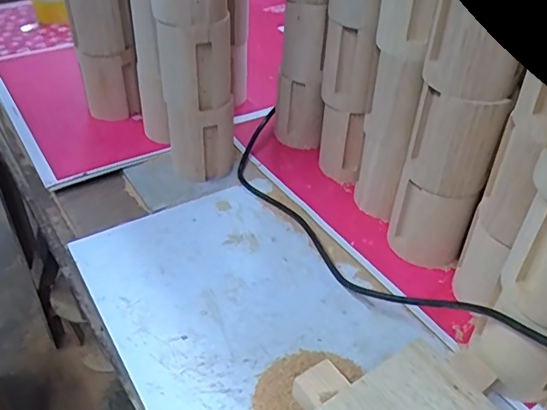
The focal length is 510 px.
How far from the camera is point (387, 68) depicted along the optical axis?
0.513 metres

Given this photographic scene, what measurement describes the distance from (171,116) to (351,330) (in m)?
0.350

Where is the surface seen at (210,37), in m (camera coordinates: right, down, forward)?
(-0.069, -0.182, 0.559)

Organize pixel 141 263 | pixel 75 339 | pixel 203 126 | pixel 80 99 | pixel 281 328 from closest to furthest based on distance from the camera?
1. pixel 281 328
2. pixel 141 263
3. pixel 203 126
4. pixel 80 99
5. pixel 75 339

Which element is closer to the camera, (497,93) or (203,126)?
(497,93)

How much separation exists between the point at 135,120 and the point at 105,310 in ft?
1.141

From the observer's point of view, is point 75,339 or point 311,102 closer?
point 311,102

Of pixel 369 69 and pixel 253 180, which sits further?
pixel 253 180

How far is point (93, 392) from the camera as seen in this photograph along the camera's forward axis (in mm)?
1179

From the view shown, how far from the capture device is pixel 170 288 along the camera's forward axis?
51.8cm

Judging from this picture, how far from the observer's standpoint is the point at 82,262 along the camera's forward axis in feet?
1.795

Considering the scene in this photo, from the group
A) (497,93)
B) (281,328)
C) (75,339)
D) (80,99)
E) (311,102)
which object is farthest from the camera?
(75,339)

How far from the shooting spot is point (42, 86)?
837mm

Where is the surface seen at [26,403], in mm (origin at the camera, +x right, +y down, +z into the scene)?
(-551, 442, 1145)

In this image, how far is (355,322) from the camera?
1.626ft

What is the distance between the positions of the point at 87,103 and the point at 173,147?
24.1cm

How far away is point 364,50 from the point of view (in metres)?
0.551

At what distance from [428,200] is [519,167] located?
122 millimetres

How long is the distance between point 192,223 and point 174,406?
0.750 ft

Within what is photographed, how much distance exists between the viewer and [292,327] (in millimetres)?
485

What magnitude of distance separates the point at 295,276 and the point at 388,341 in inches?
4.56

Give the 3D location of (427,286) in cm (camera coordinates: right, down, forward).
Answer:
(16.2, 8.5, 54.2)

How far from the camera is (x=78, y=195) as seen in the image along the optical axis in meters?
0.643
